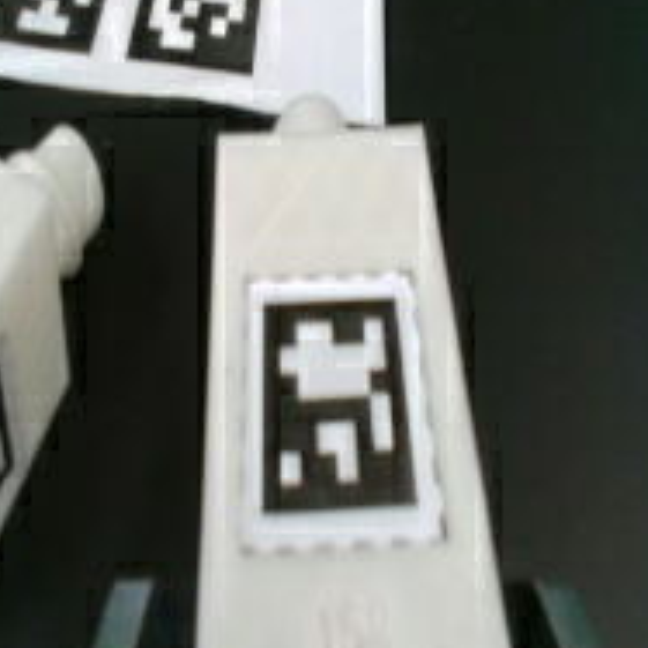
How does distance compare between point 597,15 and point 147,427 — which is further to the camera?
point 597,15

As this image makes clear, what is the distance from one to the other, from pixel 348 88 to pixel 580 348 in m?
0.095

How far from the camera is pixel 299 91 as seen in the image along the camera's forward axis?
0.203 metres

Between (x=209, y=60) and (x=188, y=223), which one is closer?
(x=188, y=223)

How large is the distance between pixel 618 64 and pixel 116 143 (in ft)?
0.629

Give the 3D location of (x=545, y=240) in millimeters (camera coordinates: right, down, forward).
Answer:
(73, -15, 183)

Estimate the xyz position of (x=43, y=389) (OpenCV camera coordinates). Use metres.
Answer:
(-0.073, 0.010, 0.142)

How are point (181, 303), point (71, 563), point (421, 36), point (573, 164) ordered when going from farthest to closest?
point (421, 36)
point (573, 164)
point (181, 303)
point (71, 563)

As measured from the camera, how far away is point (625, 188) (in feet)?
0.635

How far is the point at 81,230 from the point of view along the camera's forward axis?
0.520ft

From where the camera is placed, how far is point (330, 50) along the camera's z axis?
0.697 feet

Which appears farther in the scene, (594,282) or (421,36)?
(421,36)

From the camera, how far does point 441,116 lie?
203 millimetres

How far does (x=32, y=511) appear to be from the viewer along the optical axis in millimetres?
139

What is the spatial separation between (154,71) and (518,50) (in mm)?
141

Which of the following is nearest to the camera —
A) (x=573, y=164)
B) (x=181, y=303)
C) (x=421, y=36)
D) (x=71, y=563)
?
(x=71, y=563)

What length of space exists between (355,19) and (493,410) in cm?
11.0

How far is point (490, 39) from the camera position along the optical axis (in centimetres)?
22.1

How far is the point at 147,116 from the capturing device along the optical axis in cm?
19.4

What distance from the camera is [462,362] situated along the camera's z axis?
163 millimetres

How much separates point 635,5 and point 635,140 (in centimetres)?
5.2

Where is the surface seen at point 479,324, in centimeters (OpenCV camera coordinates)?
(4.8, 0.0, 16.9)

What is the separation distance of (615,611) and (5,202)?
160 millimetres
